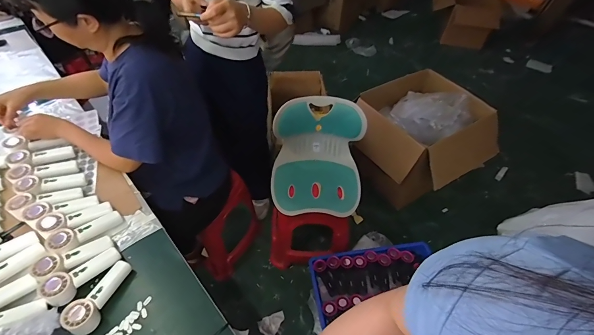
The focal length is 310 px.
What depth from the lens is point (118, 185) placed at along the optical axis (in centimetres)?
87.3

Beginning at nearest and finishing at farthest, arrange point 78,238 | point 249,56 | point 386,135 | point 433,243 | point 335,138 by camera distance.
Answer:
point 78,238
point 249,56
point 335,138
point 386,135
point 433,243

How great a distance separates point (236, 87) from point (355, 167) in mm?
566

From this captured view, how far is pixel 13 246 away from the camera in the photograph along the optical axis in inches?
28.34

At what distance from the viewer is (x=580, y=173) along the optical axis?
1891mm

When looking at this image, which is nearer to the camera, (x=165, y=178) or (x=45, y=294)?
(x=45, y=294)

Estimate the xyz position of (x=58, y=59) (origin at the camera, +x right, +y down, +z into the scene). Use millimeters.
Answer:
(-1382, -627, 1806)

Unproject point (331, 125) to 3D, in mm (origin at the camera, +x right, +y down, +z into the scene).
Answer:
(129, -157, 1153)

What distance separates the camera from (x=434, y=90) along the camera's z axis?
1.675m

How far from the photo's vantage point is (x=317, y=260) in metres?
1.330

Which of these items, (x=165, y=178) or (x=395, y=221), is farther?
(x=395, y=221)

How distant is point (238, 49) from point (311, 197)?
59.2cm

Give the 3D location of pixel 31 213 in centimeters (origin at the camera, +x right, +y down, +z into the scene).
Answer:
(-63.6, 11.1, 74.6)

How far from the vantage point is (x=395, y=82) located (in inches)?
66.36

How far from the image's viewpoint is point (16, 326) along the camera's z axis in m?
0.567

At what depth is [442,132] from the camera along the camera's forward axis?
1558 millimetres

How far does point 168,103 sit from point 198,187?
31.1 cm

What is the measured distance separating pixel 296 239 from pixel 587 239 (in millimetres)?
1150

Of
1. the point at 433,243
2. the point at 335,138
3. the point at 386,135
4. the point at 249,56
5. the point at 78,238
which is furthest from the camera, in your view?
the point at 433,243

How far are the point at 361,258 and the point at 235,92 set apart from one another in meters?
0.866

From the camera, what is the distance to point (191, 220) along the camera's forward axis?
47.40 inches

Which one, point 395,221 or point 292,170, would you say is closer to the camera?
point 292,170

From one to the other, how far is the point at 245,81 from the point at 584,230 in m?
1.358
